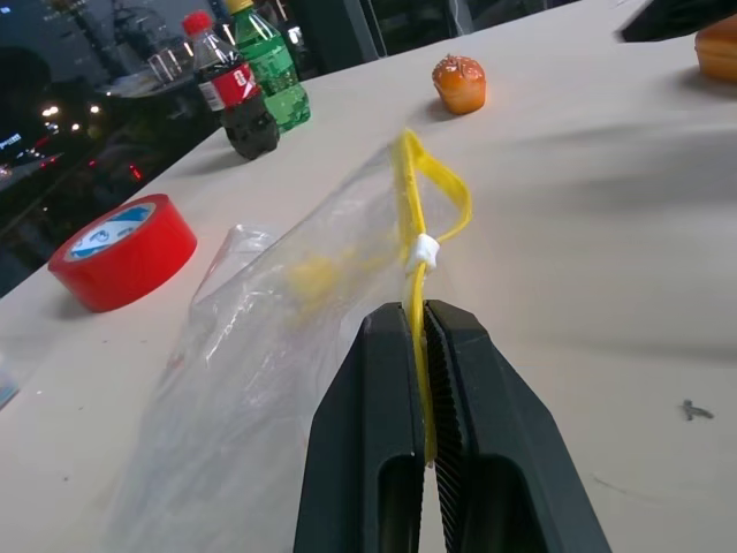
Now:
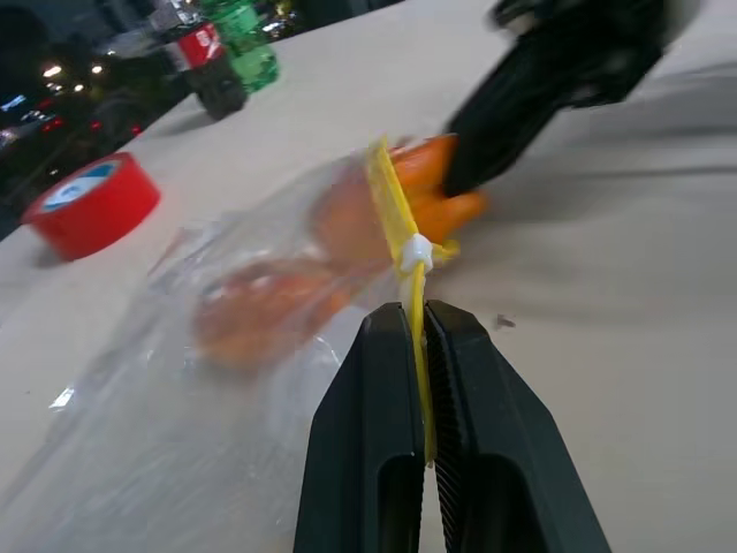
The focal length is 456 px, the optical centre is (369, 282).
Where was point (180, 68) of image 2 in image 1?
[214, 107]
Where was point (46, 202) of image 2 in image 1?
[73, 248]
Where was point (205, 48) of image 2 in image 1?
[242, 88]
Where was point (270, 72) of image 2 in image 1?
[302, 112]
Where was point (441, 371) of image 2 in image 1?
on the gripper
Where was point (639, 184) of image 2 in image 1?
out of view
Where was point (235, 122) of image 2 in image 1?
[268, 162]
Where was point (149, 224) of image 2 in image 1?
[188, 271]
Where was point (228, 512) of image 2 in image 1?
out of view
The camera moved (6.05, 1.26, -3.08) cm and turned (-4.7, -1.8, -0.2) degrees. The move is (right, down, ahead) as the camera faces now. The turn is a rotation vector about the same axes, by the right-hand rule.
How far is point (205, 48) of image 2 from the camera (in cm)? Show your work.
In image 1: (242, 88)
Lens distortion: small
With the camera's turn undone = (242, 88) rotated by (4.7, 1.8, 0.2) degrees = (253, 44)
Shift in x = 253 − 205 = 48 px
Pixels from centre = 253 − 369 = -116 px
Depth = (focal length × move right − pixels from centre × move ahead) / shift = (456 × 6.05 − (-116) × (-3.08)) / 48 = (2758.8 − 357.28) / 48 = 2401.52 / 48 = 50.0 cm
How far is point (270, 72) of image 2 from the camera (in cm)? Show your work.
In image 1: (302, 112)
Lens distortion: small
With the camera's turn undone = (302, 112) rotated by (4.7, 1.8, 0.2) degrees = (315, 69)
Shift in x = 315 − 270 = 45 px
Pixels from centre = 315 − 369 = -54 px
Depth = (focal length × move right − pixels from centre × move ahead) / shift = (456 × 6.05 − (-54) × (-3.08)) / 45 = (2758.8 − 166.32) / 45 = 2592.48 / 45 = 57.6 cm
